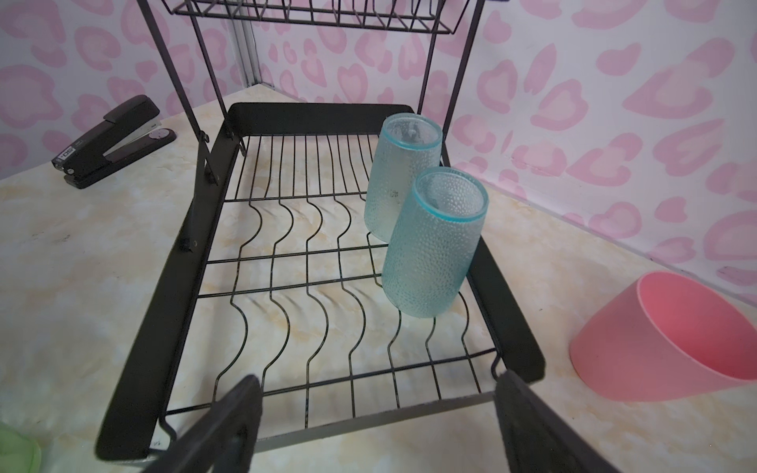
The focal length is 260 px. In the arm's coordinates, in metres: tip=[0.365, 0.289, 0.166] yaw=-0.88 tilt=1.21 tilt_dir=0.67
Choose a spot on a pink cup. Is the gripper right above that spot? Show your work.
Pink cup: at (668, 343)
Where the gripper would land: (360, 448)
Error right in the image ≈ 0.203 m
Error up in the image ≈ 0.042 m
Image right, in the arm's axes = (cos(yaw), sin(yaw)) = (cos(-0.88), sin(-0.88)) = (0.637, -0.771)
Image up, in the arm's axes = (-sin(yaw), cos(yaw)) = (0.771, 0.637)
Move = error right × image right + error up × image up = 0.203 × (0.637, -0.771) + 0.042 × (0.771, 0.637) = (0.162, -0.130) m
Target = tip + move = (0.365, 0.289) + (0.162, -0.130) = (0.527, 0.159) m
Distance to move = √(0.162² + (-0.130)²) = 0.208 m
Lined up (within 0.02 m)? 0.208 ≥ 0.02, so no
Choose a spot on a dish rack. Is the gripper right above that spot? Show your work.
Dish rack: at (290, 276)
Where the gripper would land: (360, 448)
Error right in the image ≈ -0.079 m
Error up in the image ≈ 0.132 m
Image right, in the arm's axes = (cos(yaw), sin(yaw)) = (cos(-0.88), sin(-0.88)) = (0.637, -0.771)
Image up, in the arm's axes = (-sin(yaw), cos(yaw)) = (0.771, 0.637)
Move = error right × image right + error up × image up = -0.079 × (0.637, -0.771) + 0.132 × (0.771, 0.637) = (0.051, 0.145) m
Target = tip + move = (0.365, 0.289) + (0.051, 0.145) = (0.416, 0.434) m
Distance to move = √(0.051² + 0.145²) = 0.154 m
Lined up (within 0.02 m)? 0.154 ≥ 0.02, so no
